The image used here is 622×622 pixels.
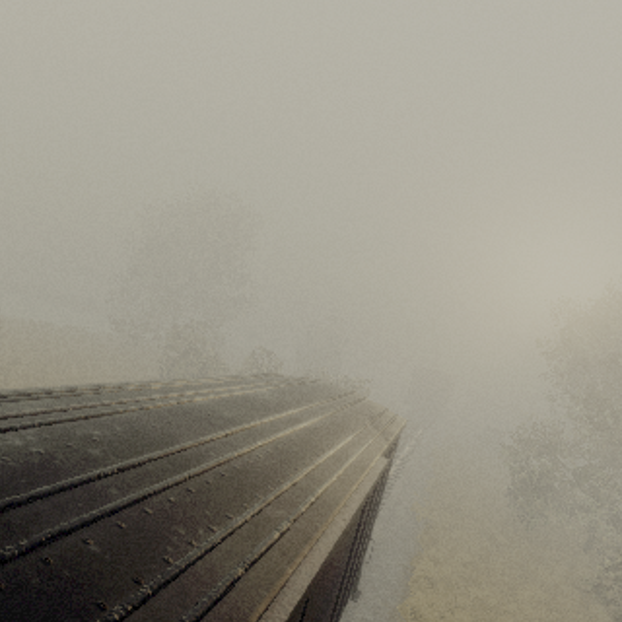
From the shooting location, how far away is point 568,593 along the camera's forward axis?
23.1 m

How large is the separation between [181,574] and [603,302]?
97.6ft

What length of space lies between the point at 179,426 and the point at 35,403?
134cm

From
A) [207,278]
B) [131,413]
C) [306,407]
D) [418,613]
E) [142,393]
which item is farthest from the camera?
[207,278]

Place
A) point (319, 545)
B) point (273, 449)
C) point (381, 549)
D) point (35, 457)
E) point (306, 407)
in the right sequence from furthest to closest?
point (381, 549), point (306, 407), point (273, 449), point (319, 545), point (35, 457)

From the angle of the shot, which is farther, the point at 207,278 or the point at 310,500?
the point at 207,278

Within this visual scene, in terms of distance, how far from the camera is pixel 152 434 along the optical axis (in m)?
5.27

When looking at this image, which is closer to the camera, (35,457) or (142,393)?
(35,457)

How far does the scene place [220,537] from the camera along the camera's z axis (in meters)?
3.87

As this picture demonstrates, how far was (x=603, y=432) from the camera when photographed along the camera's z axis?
91.6 feet

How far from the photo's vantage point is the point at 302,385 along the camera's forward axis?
41.5 ft

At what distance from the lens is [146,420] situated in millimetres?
5681

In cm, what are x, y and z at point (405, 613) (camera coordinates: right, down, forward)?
(233, 779, 1648)

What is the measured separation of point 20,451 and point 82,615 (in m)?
1.58

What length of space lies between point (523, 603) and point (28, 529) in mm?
20683

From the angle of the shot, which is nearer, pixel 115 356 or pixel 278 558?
pixel 278 558

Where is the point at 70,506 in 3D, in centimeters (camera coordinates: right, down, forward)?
(-135, 110, 336)

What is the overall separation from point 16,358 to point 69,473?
31753 mm

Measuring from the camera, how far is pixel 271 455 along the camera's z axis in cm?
624
